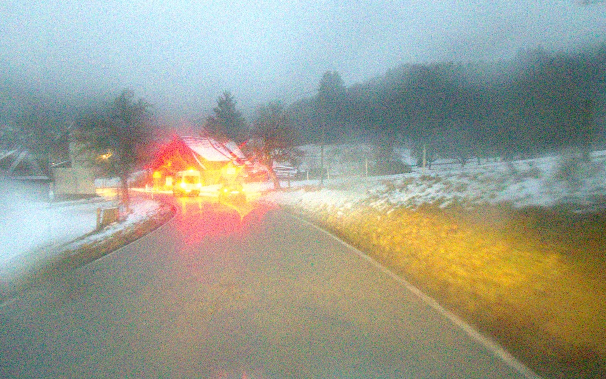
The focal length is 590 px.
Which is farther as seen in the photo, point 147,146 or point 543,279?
point 147,146

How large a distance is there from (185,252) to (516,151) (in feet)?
23.2

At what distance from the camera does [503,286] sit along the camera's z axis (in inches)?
279

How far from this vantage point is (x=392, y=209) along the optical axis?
1527 centimetres

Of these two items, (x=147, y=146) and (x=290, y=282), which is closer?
(x=290, y=282)

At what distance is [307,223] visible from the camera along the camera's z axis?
21.9 m

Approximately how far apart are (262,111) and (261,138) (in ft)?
6.97

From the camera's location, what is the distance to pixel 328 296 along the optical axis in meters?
7.90

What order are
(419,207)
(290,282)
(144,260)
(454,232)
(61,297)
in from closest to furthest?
(61,297) < (290,282) < (454,232) < (144,260) < (419,207)

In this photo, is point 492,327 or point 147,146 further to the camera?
point 147,146

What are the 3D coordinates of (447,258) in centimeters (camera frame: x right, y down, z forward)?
(219, 101, 907)

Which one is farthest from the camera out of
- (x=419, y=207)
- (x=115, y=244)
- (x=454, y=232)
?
(x=115, y=244)

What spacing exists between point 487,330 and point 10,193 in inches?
2791

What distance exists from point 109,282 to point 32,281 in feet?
5.18

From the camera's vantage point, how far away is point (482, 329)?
6255 millimetres

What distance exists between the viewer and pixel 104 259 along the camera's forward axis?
12.1m

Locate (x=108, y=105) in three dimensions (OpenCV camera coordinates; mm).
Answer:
(-19462, -8058, 58677)

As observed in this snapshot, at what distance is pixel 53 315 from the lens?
6.94 metres

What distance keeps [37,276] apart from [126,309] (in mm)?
3585

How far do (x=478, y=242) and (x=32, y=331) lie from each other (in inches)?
241

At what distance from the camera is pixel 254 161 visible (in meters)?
59.9

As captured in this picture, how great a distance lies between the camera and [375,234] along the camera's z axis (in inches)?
532

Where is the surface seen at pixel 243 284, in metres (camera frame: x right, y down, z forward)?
(-0.87, 1.32, 8.69)
